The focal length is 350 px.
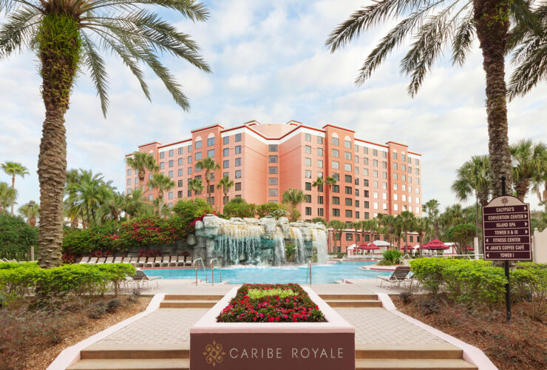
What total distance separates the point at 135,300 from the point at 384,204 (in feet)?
230

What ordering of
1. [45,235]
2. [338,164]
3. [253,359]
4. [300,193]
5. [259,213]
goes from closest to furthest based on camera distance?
[253,359] → [45,235] → [259,213] → [300,193] → [338,164]

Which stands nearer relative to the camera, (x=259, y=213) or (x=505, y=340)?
(x=505, y=340)

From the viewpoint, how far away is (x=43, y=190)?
8680 millimetres

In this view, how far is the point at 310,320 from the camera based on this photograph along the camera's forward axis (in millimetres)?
5062

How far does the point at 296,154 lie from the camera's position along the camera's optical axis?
2505 inches

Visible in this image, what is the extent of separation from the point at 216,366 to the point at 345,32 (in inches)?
425

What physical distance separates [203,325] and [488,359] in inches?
173

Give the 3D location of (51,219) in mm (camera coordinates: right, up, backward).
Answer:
(-5552, -859, -8680)

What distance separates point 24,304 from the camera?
324 inches

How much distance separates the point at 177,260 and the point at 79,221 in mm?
41645

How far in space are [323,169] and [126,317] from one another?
59005mm

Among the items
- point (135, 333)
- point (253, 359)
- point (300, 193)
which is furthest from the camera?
point (300, 193)

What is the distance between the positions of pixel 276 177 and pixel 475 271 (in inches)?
2428

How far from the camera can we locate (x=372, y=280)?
1474 centimetres

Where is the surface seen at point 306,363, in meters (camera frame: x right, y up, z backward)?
(0.42, -2.27, -4.42)

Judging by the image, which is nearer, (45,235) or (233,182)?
(45,235)

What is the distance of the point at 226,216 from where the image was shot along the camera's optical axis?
3425 centimetres

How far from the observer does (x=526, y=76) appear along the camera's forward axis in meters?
13.1

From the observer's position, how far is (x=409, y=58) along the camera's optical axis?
1316cm

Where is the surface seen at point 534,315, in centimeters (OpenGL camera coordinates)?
(540, -270, -720)

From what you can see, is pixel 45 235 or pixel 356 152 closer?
pixel 45 235

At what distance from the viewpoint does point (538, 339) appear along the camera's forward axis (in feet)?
19.3
